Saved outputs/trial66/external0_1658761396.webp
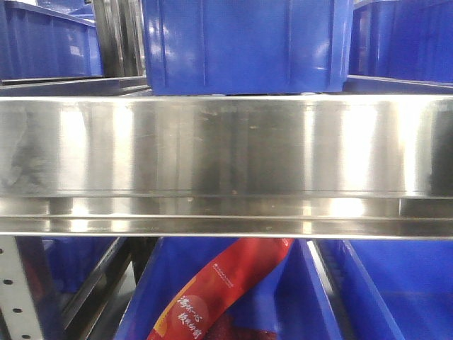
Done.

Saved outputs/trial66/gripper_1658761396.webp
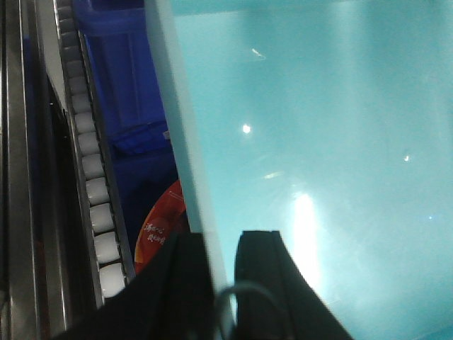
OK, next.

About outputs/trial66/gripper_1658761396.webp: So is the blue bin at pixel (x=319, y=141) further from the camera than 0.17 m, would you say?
Yes
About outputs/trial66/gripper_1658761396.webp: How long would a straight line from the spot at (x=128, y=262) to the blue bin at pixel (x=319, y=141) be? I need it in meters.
0.270
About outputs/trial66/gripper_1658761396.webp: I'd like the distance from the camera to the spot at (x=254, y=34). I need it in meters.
0.226
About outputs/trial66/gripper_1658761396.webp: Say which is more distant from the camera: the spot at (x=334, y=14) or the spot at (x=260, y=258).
spot at (x=334, y=14)
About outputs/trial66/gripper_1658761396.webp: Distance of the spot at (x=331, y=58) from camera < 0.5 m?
Yes
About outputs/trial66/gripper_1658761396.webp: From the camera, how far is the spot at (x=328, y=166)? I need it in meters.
0.221
